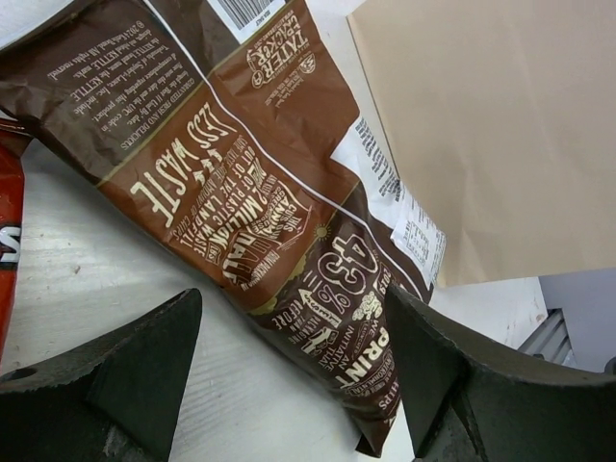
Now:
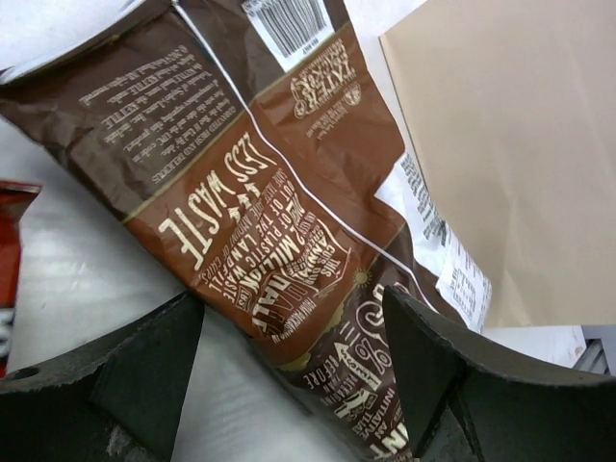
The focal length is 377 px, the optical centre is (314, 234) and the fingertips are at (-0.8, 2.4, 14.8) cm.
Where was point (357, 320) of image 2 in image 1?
[319, 269]
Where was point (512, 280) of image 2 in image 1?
[470, 241]
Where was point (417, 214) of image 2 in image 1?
[372, 173]
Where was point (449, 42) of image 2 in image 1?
[408, 20]
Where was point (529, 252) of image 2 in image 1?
[483, 213]
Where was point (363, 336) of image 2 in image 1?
[324, 283]
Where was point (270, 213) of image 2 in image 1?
[233, 176]
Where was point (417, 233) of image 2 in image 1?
[373, 191]
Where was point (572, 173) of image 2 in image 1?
[518, 142]
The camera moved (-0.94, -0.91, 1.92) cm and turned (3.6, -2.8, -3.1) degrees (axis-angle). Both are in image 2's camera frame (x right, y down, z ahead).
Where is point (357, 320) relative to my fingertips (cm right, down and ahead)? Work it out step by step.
Match in image 1: (319, 269)
Lens distortion: small
Corrected for the turn = (319, 269) rotated by (-3.6, 2.8, 3.1) degrees = (335, 294)
Shift in y = 294 - 320 = -26 px
Pixels from centre = 294 - 234 = 60 px
Depth = (focal length * move down - pixels from centre * move ahead) / shift = (377 * (-0.91) - 60 * 1.92) / (-26) = (-343.07 - 115.2) / (-26) = -458.27 / (-26) = 17.6 cm
Right of the camera = (x - centre x) * depth / focal length = (357 - 314) * 17.6 / 377 = 2.0 cm
Down from the camera = (y - centre y) * depth / focal length = (320 - 234) * 17.6 / 377 = 4.0 cm
From the fingertips = (right, down, depth) - fingertips = (2.0, 4.0, 17.6) - (-0.8, 2.4, 14.8) = (2.8, 1.6, 2.8) cm
Between the fingers? no
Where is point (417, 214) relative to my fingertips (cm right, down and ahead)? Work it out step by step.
Match in image 1: (372, 173)
Lens distortion: small
Corrected for the turn = (372, 173) rotated by (-3.6, 2.8, 3.1) degrees = (393, 200)
Shift in x = 393 - 417 = -24 px
Pixels from centre = 393 - 314 = 79 px
Depth = (focal length * move right - pixels from centre * move ahead) / shift = (377 * (-0.94) - 79 * 1.92) / (-24) = (-354.38 - 151.68) / (-24) = -506.06 / (-24) = 21.1 cm
Right of the camera = (x - centre x) * depth / focal length = (417 - 314) * 21.1 / 377 = 5.8 cm
Down from the camera = (y - centre y) * depth / focal length = (214 - 234) * 21.1 / 377 = -1.1 cm
From the fingertips = (right, down, depth) - fingertips = (5.8, -1.1, 21.1) - (-0.8, 2.4, 14.8) = (6.6, -3.5, 6.3) cm
Between the fingers? no
